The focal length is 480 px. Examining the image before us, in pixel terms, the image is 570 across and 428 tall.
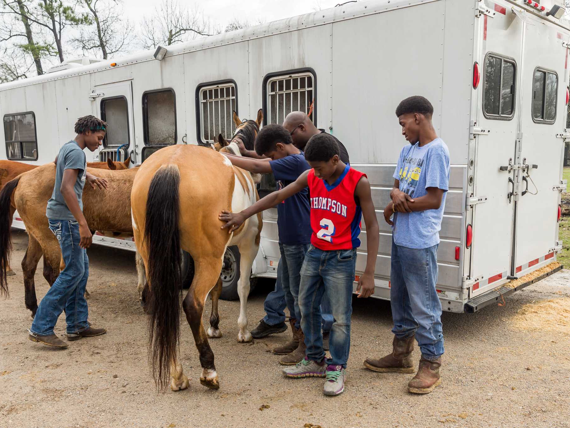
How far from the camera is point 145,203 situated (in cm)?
330

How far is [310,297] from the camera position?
3.37 metres

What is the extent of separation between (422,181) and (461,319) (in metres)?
2.20

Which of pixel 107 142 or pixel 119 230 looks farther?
pixel 107 142

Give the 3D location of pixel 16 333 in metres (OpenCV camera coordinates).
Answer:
(-2.61, 1.16, 4.55)

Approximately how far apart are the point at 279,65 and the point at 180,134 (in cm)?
173

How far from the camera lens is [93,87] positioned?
7.03m

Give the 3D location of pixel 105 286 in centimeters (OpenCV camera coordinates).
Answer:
(-241, 96, 632)

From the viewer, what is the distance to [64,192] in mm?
3912

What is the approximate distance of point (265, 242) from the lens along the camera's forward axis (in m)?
5.17

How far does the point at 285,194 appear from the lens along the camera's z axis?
3392 millimetres

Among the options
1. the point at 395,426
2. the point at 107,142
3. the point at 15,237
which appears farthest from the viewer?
the point at 15,237

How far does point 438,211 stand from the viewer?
3.27 metres

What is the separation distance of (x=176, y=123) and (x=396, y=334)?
382 centimetres

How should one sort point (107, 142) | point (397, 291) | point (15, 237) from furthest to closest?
1. point (15, 237)
2. point (107, 142)
3. point (397, 291)

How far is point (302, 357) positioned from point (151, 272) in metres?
1.43

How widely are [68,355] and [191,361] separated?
1.10 m

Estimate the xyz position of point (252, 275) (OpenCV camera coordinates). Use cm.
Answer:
(-35, 66, 513)

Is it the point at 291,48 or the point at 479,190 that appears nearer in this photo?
the point at 479,190

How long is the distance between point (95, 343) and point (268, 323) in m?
1.60

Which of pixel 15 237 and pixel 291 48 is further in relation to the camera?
pixel 15 237

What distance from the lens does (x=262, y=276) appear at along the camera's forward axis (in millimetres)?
5187

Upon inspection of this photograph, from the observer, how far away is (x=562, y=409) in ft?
10.0
